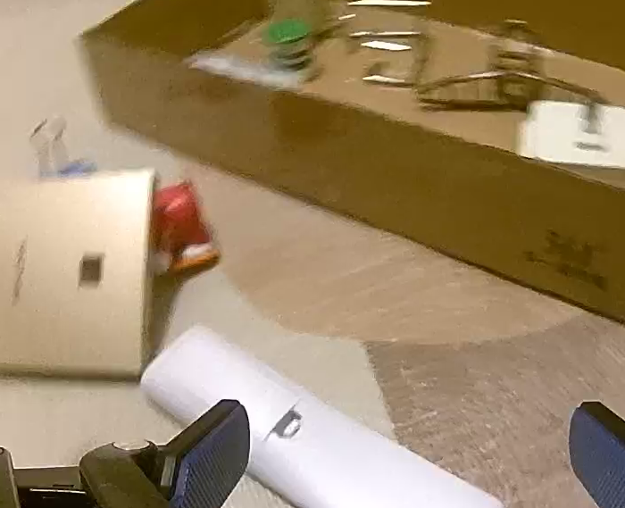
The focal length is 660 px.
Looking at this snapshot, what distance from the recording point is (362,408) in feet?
0.813

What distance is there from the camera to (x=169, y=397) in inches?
9.85

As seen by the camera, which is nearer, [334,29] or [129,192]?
[129,192]

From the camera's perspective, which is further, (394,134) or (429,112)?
(429,112)

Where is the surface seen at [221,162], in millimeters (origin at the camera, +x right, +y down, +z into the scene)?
(-50, -49, 358)

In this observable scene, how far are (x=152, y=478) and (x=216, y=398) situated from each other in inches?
5.83

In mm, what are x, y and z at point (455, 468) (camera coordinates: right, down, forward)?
(49, 76, 225)

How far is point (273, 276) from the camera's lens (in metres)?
0.301

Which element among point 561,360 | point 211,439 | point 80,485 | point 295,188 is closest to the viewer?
point 80,485

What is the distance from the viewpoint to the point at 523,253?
266 millimetres

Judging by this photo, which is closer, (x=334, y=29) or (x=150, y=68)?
(x=150, y=68)

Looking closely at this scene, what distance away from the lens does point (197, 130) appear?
1.156ft

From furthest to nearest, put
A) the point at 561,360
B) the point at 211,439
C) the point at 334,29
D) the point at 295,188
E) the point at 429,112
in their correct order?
1. the point at 334,29
2. the point at 429,112
3. the point at 295,188
4. the point at 561,360
5. the point at 211,439

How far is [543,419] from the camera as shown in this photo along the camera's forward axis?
0.763ft

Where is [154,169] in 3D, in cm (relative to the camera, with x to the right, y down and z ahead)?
(-9.0, -4.8, 37.3)

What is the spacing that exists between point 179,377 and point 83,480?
166mm

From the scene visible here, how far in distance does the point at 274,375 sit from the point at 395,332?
5.8cm

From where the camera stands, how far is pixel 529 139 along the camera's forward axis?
12.23 inches

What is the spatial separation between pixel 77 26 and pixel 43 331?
37.1 cm

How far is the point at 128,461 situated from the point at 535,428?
180mm

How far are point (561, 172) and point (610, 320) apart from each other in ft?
0.243

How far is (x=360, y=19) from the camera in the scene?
0.473 m

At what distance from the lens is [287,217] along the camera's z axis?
0.327 metres
